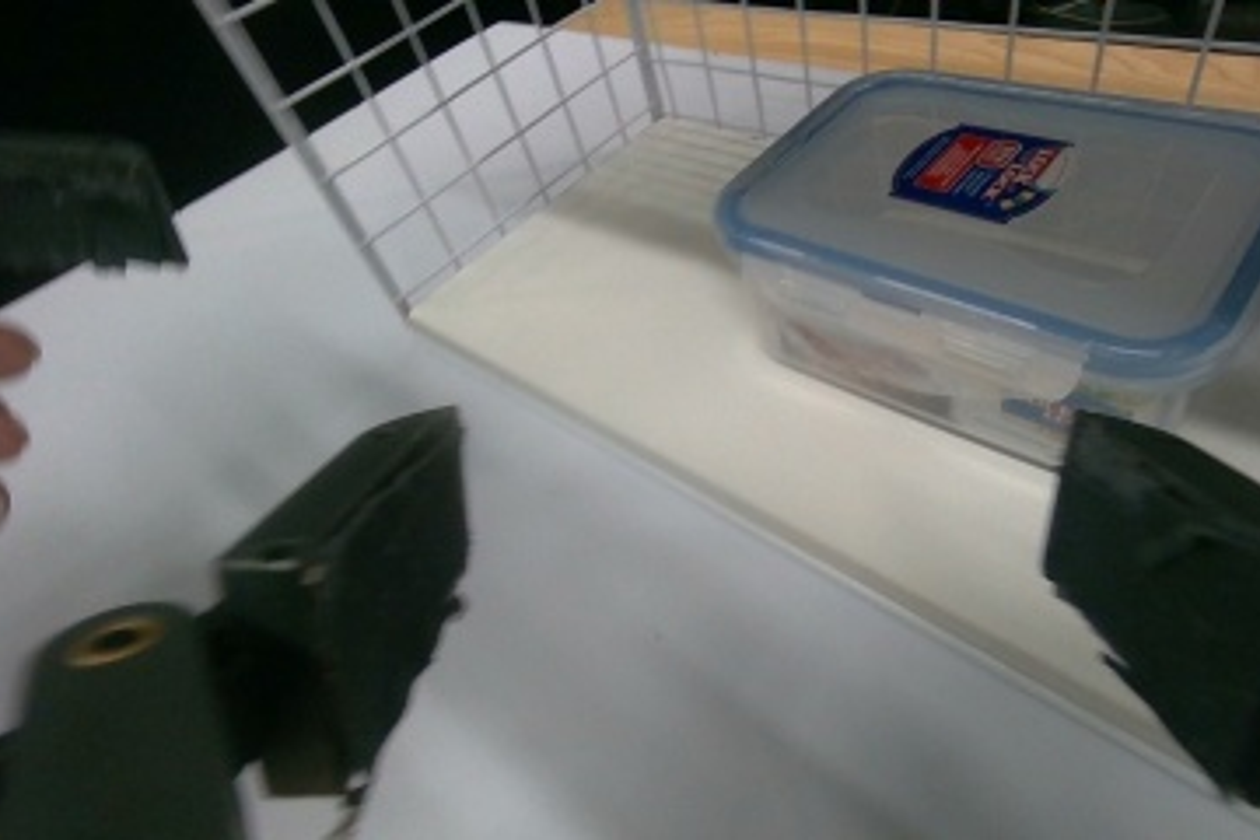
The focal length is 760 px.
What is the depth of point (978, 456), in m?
0.193
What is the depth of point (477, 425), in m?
0.262
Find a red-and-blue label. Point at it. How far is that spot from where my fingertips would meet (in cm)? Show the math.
Where the fingertips would meet: pixel (741, 463), depth: about 11.2 cm
Red-and-blue label: pixel (974, 173), depth: about 18.5 cm
Forward = object depth - fingertip depth = 18.5 - 11.2 = 7.3 cm
Right of the fingertips: about 6.3 cm
Down from the fingertips: about -6.6 cm
Distance = sqrt(forward^2 + right^2 + down^2) = sqrt(7.3^2 + 6.3^2 + (-6.6)^2) = 11.7 cm
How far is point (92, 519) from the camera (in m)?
0.271
